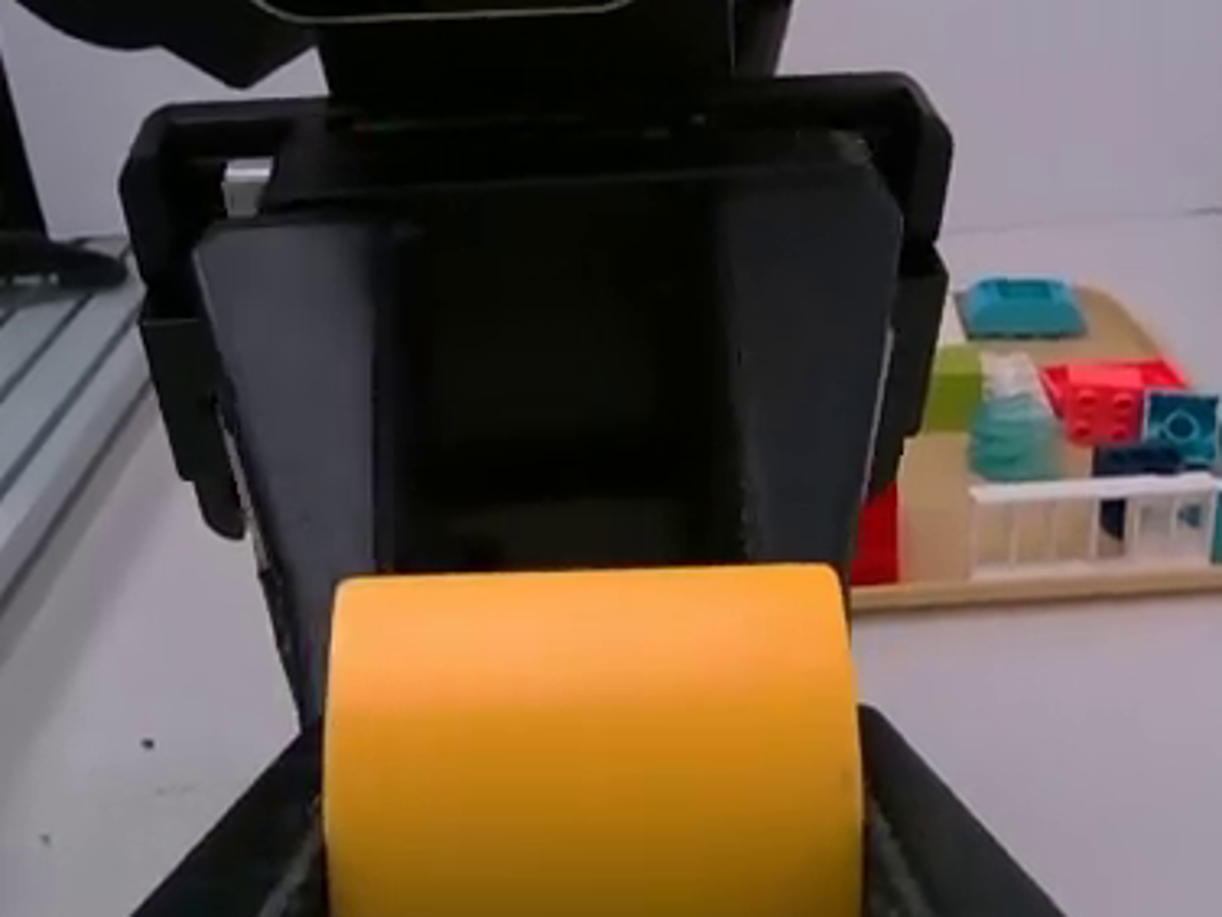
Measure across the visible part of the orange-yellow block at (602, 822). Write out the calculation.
Real size ≈ 3.3 cm
Edges: (323, 822), (866, 822)
Size in the image = 866 − 323 = 543 px
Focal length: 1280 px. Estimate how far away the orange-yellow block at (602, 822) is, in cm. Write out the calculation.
Depth = focal length × real size / size in the image = 1280 × 3.3 / 543 = 7.8 cm
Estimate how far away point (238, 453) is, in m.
0.12
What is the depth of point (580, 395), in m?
0.15
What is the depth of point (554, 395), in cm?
15.0
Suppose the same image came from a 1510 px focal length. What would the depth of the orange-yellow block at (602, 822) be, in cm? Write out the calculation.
Depth = focal length × real size / size in the image = 1510 × 3.3 / 543 = 9.2 cm
